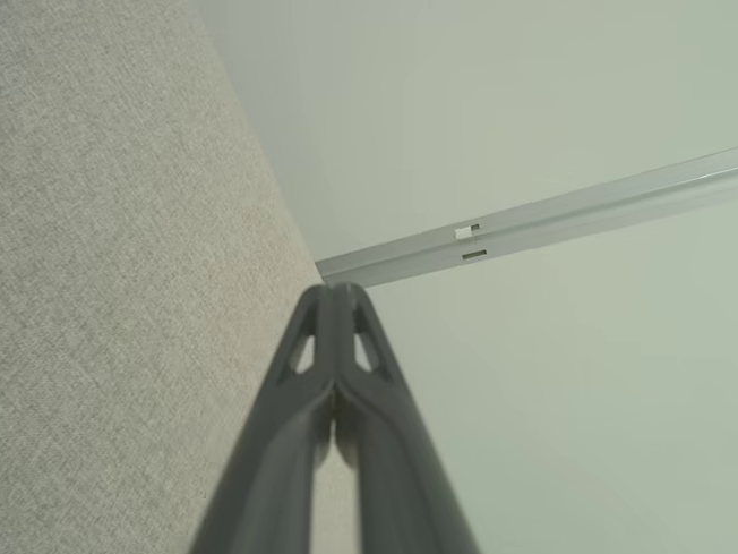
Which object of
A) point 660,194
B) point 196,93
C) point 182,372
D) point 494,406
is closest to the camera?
point 182,372

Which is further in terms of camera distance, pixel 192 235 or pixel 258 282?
pixel 258 282

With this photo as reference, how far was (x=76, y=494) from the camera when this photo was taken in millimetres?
176

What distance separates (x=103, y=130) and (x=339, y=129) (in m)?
0.508

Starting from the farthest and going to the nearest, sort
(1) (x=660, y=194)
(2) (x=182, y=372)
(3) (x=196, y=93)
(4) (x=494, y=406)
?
(4) (x=494, y=406) → (1) (x=660, y=194) → (3) (x=196, y=93) → (2) (x=182, y=372)

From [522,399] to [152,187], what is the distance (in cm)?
81.6

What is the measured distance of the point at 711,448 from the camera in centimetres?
94.2

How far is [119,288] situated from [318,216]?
1.902 ft

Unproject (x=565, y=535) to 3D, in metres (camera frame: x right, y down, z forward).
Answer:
(0.385, 0.506, 1.111)

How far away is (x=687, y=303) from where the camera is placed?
808mm

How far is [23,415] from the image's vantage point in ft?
0.535

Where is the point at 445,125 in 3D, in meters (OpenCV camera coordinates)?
(0.097, -0.193, 0.702)

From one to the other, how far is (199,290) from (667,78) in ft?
2.009

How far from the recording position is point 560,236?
773mm

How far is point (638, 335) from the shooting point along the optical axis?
849mm

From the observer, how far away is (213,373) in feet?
0.875

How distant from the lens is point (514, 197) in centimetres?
74.9

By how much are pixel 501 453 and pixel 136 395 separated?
911mm

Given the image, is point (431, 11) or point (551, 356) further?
point (551, 356)

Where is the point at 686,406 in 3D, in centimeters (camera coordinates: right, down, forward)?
(49.9, 20.3, 90.4)

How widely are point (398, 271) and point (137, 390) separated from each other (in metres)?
0.640

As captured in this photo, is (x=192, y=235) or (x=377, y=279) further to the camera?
(x=377, y=279)

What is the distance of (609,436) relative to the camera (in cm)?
96.1
